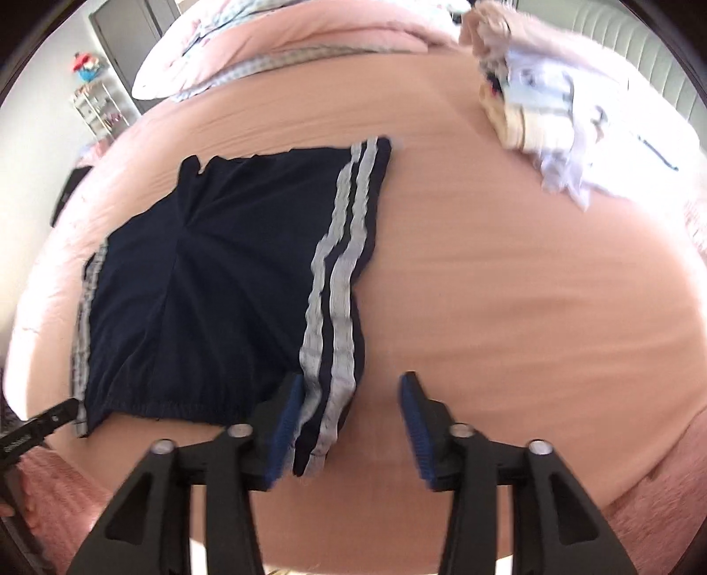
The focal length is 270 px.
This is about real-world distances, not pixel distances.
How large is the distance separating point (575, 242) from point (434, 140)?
0.153 meters

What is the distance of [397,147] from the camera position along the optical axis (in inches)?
8.39

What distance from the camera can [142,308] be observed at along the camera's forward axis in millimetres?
182

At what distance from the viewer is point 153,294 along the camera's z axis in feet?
0.608

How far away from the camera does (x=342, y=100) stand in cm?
28.6

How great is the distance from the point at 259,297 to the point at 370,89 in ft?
1.113

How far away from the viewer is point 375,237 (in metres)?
0.170

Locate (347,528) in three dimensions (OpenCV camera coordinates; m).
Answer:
(-0.003, 0.104, 0.100)

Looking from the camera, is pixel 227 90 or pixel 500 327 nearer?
pixel 500 327

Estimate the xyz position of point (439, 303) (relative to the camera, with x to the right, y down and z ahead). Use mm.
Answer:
(46, -3, 144)

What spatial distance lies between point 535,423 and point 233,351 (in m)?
0.169

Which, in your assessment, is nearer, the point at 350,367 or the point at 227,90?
the point at 350,367

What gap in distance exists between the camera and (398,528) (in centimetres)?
9.6

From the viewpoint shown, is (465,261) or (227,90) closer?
(465,261)

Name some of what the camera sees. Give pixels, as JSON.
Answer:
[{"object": "rolled pink duvet", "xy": [274, 49]}, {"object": "small wire shelf", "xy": [100, 109]}]

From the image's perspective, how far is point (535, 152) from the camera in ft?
0.579

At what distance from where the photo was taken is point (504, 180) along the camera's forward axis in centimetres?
17.8

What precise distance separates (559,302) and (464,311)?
64 millimetres
